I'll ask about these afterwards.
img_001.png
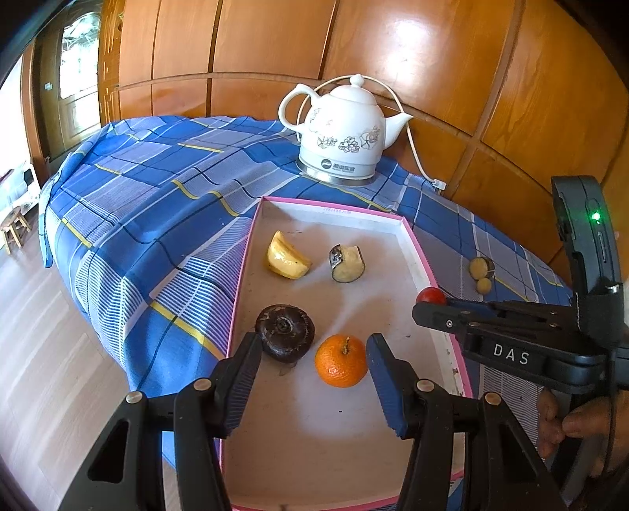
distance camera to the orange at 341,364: 15.1 cm
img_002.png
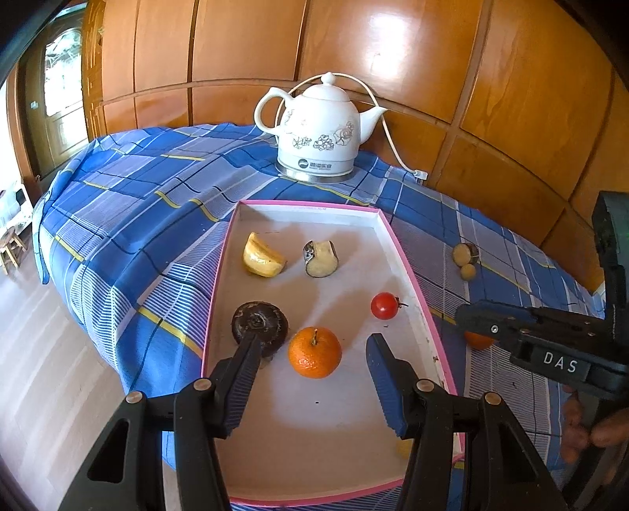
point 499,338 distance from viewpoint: 11.4 cm
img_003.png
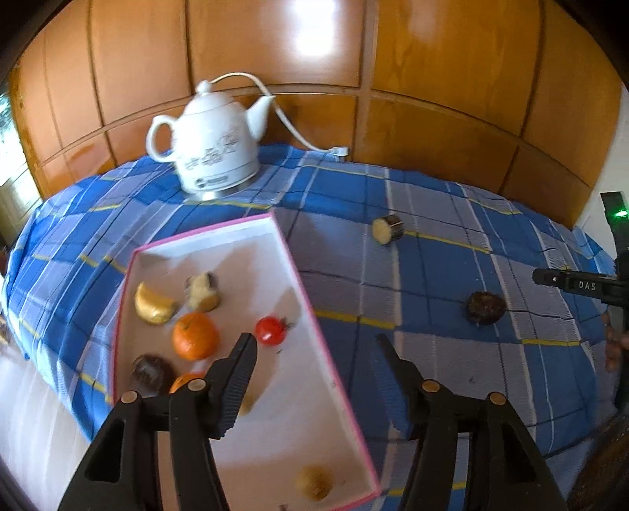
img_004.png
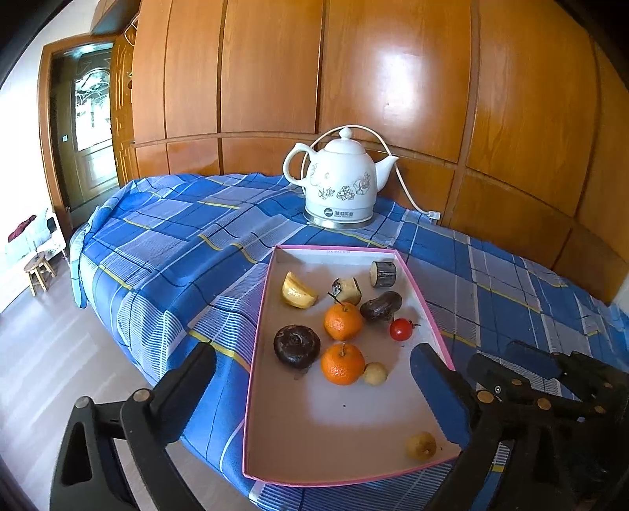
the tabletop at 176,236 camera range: 43.5 cm
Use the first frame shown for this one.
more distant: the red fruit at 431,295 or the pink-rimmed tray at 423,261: the pink-rimmed tray
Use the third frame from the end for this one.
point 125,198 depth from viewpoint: 32.2 cm
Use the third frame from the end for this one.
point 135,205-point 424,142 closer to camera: point 135,205
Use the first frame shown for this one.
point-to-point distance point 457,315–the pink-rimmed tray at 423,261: 12.8 cm
